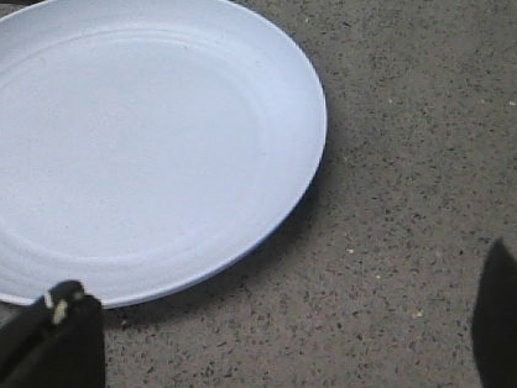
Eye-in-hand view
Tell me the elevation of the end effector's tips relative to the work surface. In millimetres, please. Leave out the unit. 153
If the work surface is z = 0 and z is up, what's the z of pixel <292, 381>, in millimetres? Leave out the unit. 0
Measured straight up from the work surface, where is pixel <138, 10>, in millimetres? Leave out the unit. 17
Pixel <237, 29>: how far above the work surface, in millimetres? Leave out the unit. 18
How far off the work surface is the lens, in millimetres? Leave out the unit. 262
